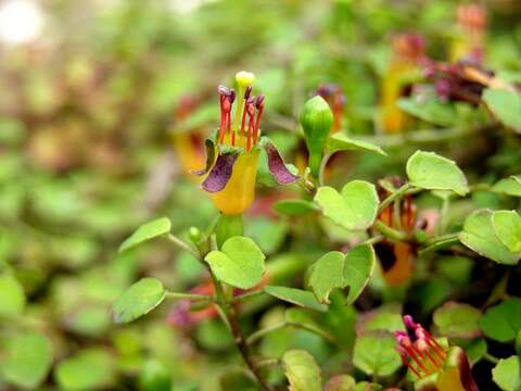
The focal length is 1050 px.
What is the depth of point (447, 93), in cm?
20.7
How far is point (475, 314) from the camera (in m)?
0.17
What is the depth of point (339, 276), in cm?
16.1
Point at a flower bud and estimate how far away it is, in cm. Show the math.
Position in the image: (316, 129)
Endpoints: (315, 176), (317, 96)
Size in the image = sqrt((317 - 315)^2 + (176 - 96)^2) = 80 px
Real size: about 1.2 cm
Distance from the camera = focal length * real size / size in the image = 1050 * 1.2 / 80 = 15.8 cm
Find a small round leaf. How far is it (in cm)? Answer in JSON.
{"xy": [138, 300], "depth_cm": 16.6}
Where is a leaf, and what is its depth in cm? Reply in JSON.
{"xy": [350, 204], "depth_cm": 15.9}
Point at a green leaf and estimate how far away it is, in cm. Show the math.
Position in the image: (435, 173)
Endpoints: (407, 162), (468, 187)
Size in the image = sqrt((468 - 407)^2 + (187 - 162)^2) = 66 px
Real size: about 1.0 cm
Distance from the camera = focal length * real size / size in the image = 1050 * 1.0 / 66 = 15.9 cm
